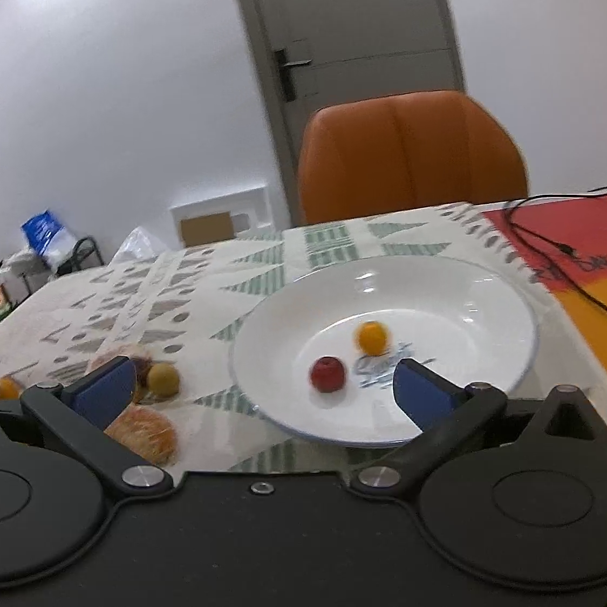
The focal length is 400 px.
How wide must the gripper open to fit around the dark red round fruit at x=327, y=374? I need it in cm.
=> 2.4 cm.
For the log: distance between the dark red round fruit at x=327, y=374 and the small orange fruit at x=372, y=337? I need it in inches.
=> 1.9 in.
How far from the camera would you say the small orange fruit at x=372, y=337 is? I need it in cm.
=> 27.8 cm.
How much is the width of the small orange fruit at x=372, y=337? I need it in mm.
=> 24 mm.
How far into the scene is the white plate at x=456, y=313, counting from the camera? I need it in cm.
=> 28.3 cm.
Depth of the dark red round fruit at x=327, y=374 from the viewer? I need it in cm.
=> 25.3 cm.
